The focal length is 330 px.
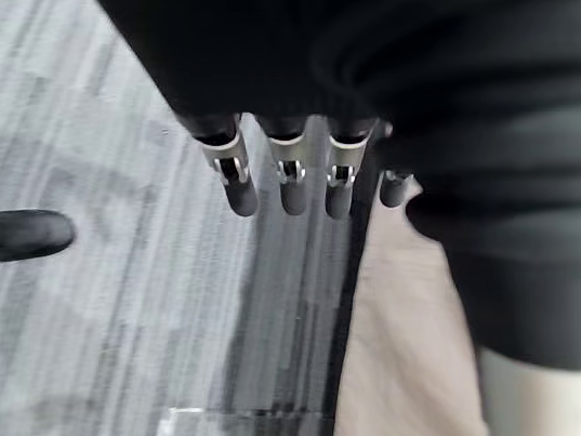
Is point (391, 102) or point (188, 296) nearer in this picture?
point (391, 102)

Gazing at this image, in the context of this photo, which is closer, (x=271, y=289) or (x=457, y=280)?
(x=457, y=280)

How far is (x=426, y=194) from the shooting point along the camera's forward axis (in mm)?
66

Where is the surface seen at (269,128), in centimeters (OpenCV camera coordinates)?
(-0.8, -3.4, 12.9)

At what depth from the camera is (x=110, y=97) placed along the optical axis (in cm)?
58.1

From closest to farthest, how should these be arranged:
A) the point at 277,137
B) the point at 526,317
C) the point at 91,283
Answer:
the point at 526,317 < the point at 277,137 < the point at 91,283

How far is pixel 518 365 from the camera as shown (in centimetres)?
6.1

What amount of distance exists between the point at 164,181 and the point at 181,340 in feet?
0.87

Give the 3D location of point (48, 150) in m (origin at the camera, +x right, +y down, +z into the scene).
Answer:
(-0.356, -0.097, 0.522)

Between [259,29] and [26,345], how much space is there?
56.1cm

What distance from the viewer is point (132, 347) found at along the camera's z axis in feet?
1.62

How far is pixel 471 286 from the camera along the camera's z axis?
6.4 centimetres

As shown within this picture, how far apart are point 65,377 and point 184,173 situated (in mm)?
349

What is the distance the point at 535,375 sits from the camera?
0.06 m

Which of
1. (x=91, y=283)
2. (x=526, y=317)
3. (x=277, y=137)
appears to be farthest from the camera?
(x=91, y=283)

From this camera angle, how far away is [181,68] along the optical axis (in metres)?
0.08

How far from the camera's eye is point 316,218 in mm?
655

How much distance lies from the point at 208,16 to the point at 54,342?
1.796 ft

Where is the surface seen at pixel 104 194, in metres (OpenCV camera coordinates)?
(-0.286, -0.035, 0.535)

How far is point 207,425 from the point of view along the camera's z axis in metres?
0.50

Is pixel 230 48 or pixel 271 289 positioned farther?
pixel 271 289

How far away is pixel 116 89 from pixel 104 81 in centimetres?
1.9

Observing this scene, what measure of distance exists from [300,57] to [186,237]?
0.53m
